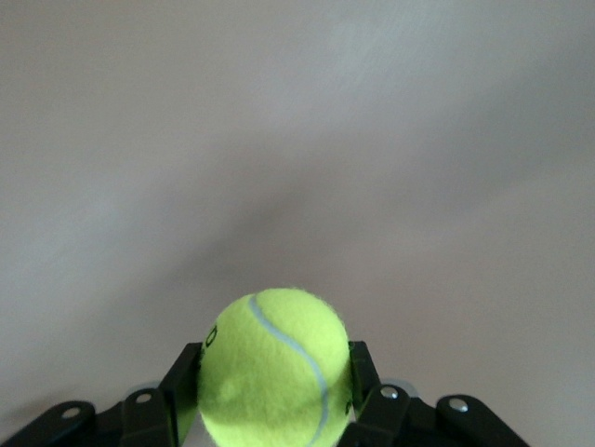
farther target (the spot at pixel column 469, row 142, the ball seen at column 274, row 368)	The spot at pixel column 469, row 142.
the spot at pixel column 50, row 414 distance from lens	0.102 meters.
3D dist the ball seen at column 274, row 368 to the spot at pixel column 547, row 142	0.291 meters.
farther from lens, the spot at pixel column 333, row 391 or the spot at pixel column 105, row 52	The spot at pixel column 105, row 52.
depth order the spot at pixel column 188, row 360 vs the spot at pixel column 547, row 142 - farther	The spot at pixel column 547, row 142.
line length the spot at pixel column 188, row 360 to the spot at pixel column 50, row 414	0.045 meters.
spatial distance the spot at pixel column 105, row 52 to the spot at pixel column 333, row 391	0.298 meters.
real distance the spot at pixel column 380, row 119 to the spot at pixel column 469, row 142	0.075 meters.
